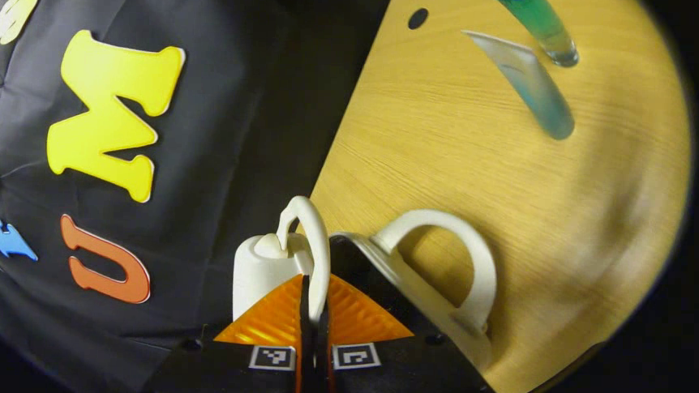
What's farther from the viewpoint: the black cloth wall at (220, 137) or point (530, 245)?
The black cloth wall at (220, 137).
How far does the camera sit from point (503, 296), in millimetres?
193 mm.
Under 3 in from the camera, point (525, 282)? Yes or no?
No.
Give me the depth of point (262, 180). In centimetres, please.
51.8 cm.
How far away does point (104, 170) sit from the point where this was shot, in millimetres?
354 mm.
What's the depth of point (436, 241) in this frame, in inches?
10.8 in.
